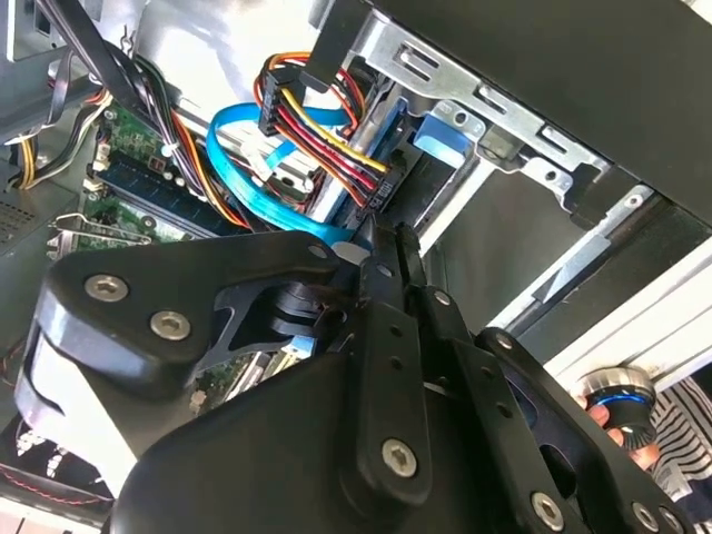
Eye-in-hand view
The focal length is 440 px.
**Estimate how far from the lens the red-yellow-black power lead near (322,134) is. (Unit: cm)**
Approximately 14.9 cm.

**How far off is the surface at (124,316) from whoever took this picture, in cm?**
Approximately 7.1 cm.

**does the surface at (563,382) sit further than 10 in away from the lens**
Yes.

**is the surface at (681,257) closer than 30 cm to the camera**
Yes.

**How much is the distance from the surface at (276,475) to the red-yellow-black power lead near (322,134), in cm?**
Approximately 11.4 cm.

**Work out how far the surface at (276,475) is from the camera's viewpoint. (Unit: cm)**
Approximately 6.3 cm.

